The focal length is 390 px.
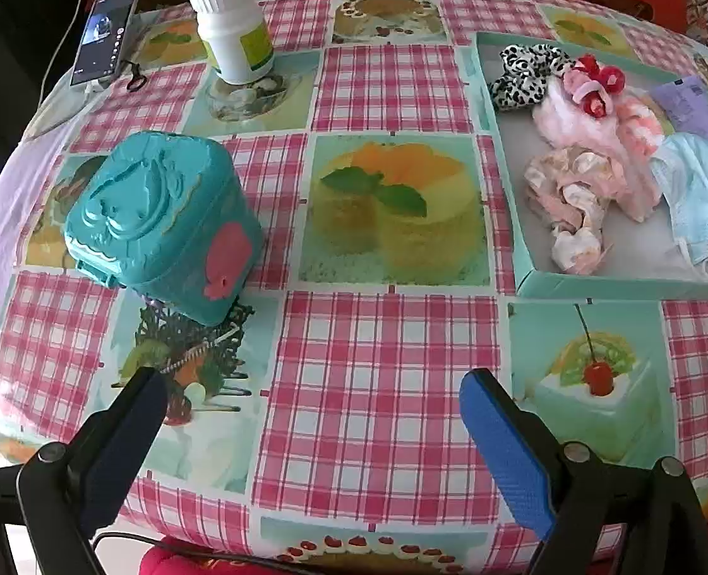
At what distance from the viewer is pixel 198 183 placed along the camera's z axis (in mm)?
155

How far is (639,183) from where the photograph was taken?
0.206 metres

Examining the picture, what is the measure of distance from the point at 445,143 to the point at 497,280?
0.106m

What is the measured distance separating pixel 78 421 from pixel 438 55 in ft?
1.344

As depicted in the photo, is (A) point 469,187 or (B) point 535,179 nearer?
(B) point 535,179

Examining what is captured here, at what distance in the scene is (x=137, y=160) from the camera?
6.41 inches

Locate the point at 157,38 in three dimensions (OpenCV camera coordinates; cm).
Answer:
(-23.8, -31.2, 36.5)

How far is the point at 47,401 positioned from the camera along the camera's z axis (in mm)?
199

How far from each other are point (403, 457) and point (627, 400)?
134mm

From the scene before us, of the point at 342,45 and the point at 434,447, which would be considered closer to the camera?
the point at 434,447

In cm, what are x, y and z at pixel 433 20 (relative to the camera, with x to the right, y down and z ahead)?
(9.0, -27.2, 32.6)

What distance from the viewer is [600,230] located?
19.9cm

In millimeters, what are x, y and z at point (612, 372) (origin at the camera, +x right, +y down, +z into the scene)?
(150, 50, 184)

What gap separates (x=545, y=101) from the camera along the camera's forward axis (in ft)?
0.761

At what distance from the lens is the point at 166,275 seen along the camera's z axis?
5.89 inches

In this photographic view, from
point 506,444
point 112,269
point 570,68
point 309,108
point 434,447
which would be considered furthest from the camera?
point 309,108

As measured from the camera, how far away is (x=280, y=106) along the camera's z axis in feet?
0.949

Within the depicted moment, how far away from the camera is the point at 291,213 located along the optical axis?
0.804 feet

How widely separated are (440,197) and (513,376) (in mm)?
118

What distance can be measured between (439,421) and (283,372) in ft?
0.283

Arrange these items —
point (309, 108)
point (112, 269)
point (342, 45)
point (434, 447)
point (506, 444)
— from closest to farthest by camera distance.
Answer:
point (506, 444) → point (112, 269) → point (434, 447) → point (309, 108) → point (342, 45)

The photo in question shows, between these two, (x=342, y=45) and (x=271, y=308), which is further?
(x=342, y=45)

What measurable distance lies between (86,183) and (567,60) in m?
0.403
